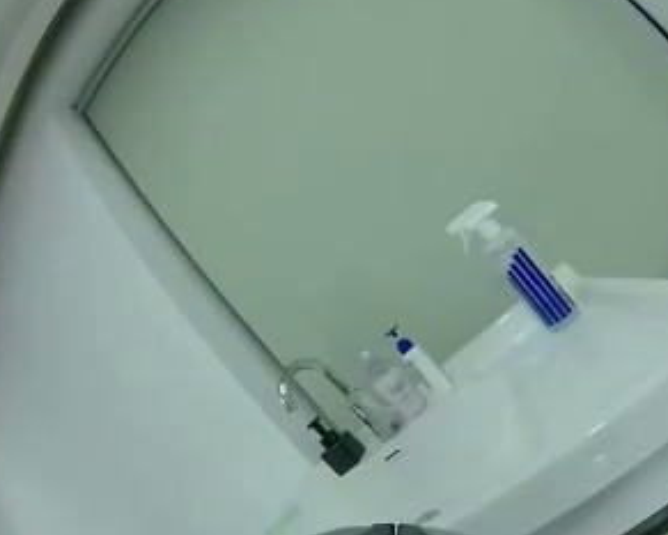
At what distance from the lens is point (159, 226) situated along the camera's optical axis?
3.934 feet

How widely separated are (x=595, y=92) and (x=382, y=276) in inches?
30.00

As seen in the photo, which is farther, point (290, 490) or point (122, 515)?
point (122, 515)

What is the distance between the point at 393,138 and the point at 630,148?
62.4 cm

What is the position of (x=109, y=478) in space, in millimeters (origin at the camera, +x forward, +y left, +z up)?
(1159, 962, -786)

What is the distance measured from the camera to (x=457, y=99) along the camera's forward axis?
0.870 meters

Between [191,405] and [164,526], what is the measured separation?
2.037ft

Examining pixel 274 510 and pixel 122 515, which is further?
pixel 122 515

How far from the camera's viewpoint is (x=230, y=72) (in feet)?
3.615

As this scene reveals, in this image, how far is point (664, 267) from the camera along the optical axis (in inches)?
26.65

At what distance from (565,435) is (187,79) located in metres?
1.410

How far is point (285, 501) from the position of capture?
0.808m

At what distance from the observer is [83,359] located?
1148 mm

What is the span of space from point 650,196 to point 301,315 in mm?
1019

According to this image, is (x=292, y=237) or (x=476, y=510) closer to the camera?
(x=476, y=510)

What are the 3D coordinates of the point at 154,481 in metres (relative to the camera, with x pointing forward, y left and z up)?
(1.045, 0.672, -0.710)

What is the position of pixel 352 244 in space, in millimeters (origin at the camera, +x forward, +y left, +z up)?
(962, -48, 63)

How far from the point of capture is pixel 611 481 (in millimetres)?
167

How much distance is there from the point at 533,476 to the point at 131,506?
5.104 ft

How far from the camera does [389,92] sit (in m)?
0.931

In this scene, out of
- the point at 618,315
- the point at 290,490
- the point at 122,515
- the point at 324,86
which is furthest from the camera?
the point at 122,515

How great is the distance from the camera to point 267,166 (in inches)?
41.40

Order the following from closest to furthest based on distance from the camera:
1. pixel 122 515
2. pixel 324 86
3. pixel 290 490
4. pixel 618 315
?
pixel 618 315
pixel 290 490
pixel 324 86
pixel 122 515
